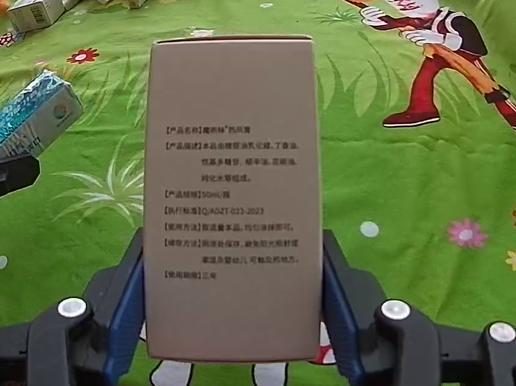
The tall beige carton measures 4.9 centimeters across.
